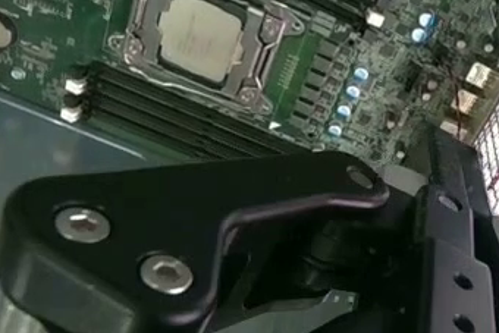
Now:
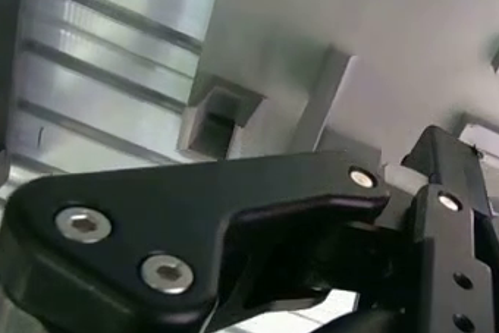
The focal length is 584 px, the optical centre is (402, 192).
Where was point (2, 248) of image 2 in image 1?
on the gripper
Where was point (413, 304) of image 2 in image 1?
on the gripper
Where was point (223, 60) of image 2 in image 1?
out of view
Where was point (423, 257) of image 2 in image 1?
on the gripper
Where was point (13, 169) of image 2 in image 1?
hidden
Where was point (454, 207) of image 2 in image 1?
moved
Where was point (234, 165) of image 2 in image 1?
on the gripper
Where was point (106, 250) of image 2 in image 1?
on the gripper
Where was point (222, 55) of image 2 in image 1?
out of view
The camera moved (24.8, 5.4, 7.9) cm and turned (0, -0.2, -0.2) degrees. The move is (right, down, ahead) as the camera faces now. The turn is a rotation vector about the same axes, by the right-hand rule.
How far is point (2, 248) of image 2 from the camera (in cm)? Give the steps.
Same point in image 1: it moves with the camera, so can't triangulate
Depth ~ 7.1 cm
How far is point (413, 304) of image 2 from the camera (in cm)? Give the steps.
Same point in image 1: it moves with the camera, so can't triangulate
Depth ~ 9.3 cm
